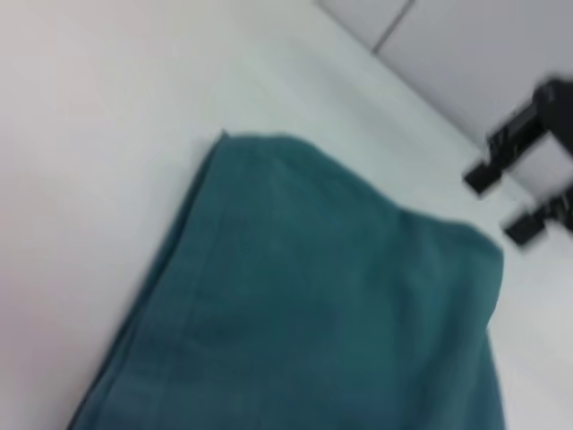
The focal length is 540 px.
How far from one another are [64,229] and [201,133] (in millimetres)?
143

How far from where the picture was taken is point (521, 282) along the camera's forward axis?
51.0cm

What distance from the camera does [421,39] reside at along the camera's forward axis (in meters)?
0.683

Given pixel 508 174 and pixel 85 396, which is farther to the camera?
pixel 508 174

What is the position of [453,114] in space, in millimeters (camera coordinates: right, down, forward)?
(221, -133, 702)

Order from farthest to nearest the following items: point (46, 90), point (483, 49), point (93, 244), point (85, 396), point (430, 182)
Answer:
point (483, 49) > point (430, 182) > point (46, 90) > point (93, 244) > point (85, 396)

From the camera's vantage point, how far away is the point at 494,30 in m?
0.643

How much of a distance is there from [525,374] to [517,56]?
39.4cm

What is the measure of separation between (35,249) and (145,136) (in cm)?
11.9

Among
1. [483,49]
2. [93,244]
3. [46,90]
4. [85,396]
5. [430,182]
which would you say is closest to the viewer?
[85,396]

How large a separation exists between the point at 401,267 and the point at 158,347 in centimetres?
15.5

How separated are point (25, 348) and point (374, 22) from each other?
0.608 meters

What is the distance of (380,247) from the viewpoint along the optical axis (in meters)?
0.332

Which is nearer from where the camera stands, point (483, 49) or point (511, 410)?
point (511, 410)

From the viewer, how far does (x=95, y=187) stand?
0.975 feet

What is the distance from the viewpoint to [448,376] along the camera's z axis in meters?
0.282

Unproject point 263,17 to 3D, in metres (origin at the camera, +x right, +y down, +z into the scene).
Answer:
(-0.018, -0.214, 0.585)

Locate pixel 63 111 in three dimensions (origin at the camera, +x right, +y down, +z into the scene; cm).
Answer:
(-12.7, -6.3, 32.3)

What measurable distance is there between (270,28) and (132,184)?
0.328 m

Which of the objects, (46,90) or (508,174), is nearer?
(46,90)

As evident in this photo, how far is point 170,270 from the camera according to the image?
10.90 inches

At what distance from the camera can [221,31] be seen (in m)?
0.507

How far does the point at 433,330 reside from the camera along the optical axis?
0.302 m
